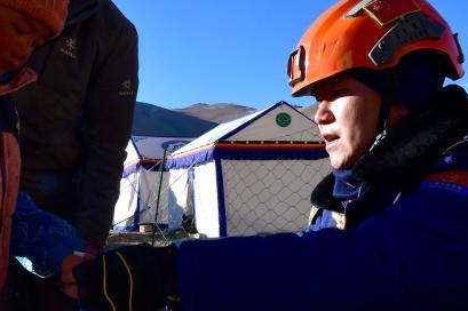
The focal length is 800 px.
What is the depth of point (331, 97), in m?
1.415
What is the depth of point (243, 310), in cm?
115.4
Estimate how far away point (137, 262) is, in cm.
120.8
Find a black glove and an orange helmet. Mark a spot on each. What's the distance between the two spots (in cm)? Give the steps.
Black glove: pixel (128, 280), depth ≈ 120.5 cm
Orange helmet: pixel (372, 37), depth ≈ 133.6 cm
Gap across the image ≈ 57.0 cm
Depth gap = 133.6 - 120.5 = 13.1 cm
Straight-line distance = √(gap across the image² + depth gap²) = √(57.0² + 13.1²) = 58.5 cm
